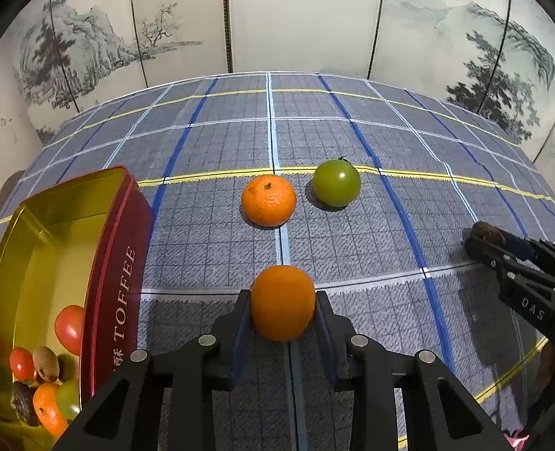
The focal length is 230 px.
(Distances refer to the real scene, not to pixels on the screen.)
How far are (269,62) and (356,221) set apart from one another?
74.4cm

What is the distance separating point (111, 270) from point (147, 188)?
0.11m

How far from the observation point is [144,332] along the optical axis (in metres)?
0.12

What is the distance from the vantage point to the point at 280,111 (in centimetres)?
28.1

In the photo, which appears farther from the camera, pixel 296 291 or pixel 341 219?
pixel 341 219

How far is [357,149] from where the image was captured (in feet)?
0.75

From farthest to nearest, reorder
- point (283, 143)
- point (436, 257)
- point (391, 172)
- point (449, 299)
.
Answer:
1. point (283, 143)
2. point (391, 172)
3. point (436, 257)
4. point (449, 299)

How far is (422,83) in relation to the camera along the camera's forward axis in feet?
2.03

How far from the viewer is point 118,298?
0.10 m

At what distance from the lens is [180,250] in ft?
0.50

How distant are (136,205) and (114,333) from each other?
3.45 inches

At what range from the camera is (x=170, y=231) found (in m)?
0.16

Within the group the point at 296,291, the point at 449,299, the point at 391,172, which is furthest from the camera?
the point at 391,172

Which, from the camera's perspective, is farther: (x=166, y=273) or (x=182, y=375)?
(x=166, y=273)

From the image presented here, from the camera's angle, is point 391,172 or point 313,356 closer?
point 313,356

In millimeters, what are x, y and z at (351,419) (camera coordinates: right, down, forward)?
(40, 106, 87)

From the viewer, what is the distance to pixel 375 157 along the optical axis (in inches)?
8.69

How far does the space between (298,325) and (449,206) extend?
0.20m

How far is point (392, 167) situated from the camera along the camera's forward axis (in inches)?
8.36

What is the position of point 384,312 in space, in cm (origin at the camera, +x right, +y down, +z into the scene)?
(6.8, 5.4, 12.6)

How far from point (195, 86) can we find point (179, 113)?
0.427 ft

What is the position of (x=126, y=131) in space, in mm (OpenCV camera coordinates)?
(-227, -145, 271)

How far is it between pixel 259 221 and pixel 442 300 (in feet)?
0.47
